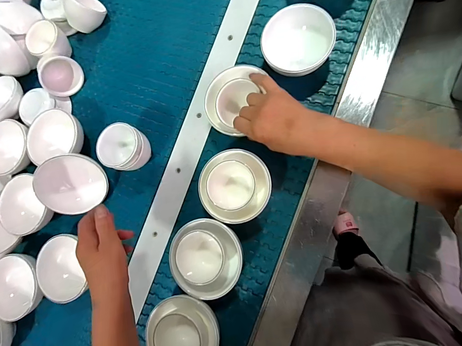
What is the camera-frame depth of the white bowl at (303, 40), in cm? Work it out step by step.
Edge pixels: (260, 41), (335, 40)
Actual size across the line of sight ≈ 12.4 cm
Size in pixels = sqrt((335 - 260)^2 + (41 - 40)^2) = 75 px
Focal length ≈ 260 px
Distance = focal length * actual size / size in pixels = 260 * 12.4 / 75 = 43.0 cm
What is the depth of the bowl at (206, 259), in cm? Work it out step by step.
Edge pixels: (205, 218), (205, 300)
Actual size across the line of sight ≈ 13.3 cm
Size in pixels = 300 - 218 = 82 px
Distance = focal length * actual size / size in pixels = 260 * 13.3 / 82 = 42.2 cm
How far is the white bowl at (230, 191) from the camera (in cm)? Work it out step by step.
Edge pixels: (235, 148), (235, 224)
Actual size across the line of sight ≈ 12.4 cm
Size in pixels = 224 - 148 = 76 px
Distance = focal length * actual size / size in pixels = 260 * 12.4 / 76 = 42.4 cm
